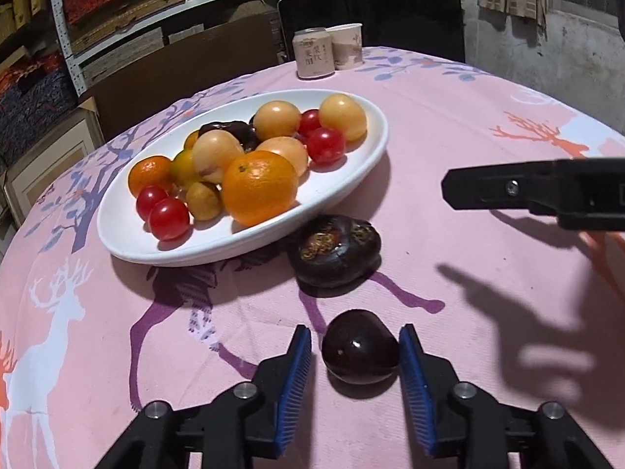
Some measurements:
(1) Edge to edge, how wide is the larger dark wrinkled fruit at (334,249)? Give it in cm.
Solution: 4.7 cm wide.
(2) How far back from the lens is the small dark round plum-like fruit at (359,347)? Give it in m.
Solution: Around 0.112 m.
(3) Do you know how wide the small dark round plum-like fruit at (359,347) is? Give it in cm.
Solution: Roughly 2.9 cm.
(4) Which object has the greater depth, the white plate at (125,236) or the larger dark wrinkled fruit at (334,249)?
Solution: The white plate is more distant.
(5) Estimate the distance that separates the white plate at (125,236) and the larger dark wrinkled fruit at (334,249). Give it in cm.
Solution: Around 16.7 cm.
